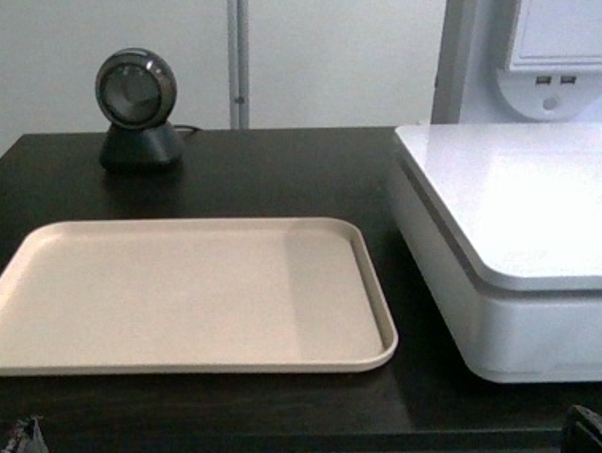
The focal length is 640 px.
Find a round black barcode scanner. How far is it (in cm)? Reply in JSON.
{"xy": [137, 91], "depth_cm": 72.1}
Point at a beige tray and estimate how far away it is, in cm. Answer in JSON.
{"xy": [222, 294], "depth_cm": 50.8}
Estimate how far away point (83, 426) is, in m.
0.388
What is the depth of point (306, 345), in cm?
44.5
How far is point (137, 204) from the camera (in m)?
0.672
